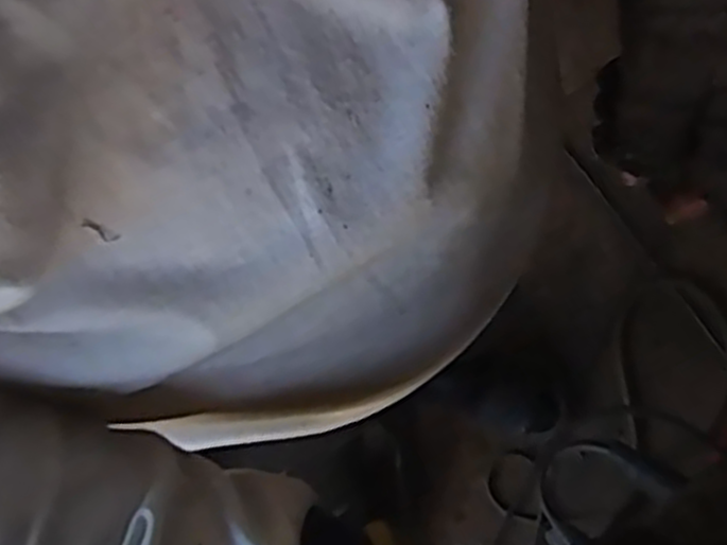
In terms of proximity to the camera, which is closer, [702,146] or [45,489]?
[45,489]

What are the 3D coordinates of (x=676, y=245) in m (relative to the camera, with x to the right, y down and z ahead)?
(0.514, -0.044, 1.325)

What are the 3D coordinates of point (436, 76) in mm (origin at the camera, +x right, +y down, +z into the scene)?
(22, -57, 245)

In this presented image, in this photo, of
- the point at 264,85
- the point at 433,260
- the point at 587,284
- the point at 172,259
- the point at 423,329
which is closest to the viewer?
the point at 264,85

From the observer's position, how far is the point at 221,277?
0.848 ft

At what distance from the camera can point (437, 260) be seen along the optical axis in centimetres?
28.6

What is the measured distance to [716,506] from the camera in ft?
1.24

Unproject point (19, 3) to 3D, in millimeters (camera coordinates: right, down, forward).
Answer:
(-65, -53, 175)

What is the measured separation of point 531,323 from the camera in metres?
1.29

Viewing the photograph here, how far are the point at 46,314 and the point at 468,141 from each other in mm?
133

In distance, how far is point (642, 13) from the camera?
1.101ft

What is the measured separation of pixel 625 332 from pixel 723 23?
973 mm

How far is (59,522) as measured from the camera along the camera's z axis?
27.8 centimetres

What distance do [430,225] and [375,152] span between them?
1.26 inches

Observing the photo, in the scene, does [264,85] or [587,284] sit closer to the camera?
[264,85]

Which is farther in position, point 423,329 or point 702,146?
point 702,146

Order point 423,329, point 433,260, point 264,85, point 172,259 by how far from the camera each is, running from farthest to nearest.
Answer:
point 423,329, point 433,260, point 172,259, point 264,85

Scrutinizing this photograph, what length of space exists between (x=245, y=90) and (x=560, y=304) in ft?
3.67

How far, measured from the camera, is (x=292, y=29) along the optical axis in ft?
0.76

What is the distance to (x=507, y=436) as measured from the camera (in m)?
1.20

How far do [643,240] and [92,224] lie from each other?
47.27 inches

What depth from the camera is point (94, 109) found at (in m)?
0.23

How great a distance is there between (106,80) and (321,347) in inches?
4.53
